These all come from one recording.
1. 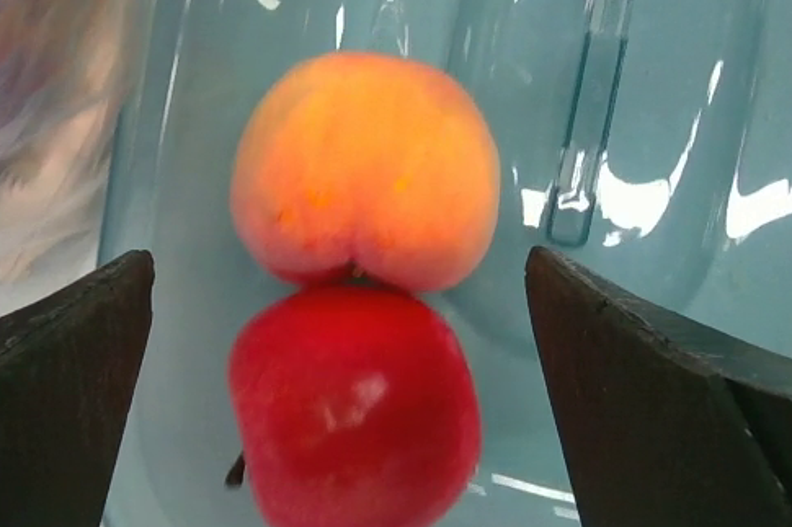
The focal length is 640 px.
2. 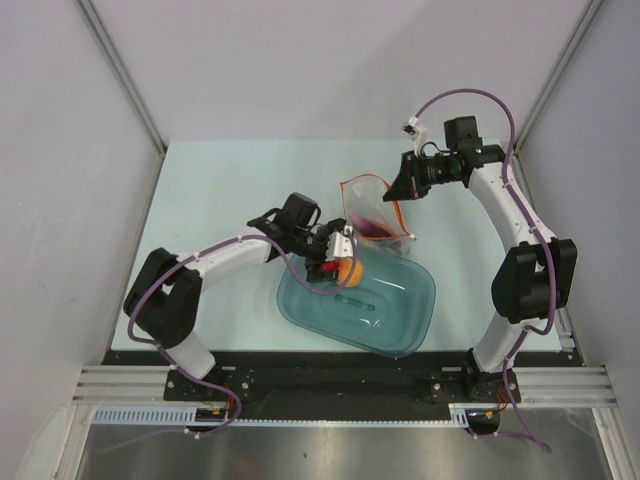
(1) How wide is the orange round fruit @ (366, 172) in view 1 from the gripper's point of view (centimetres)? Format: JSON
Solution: {"result_cm": 7}
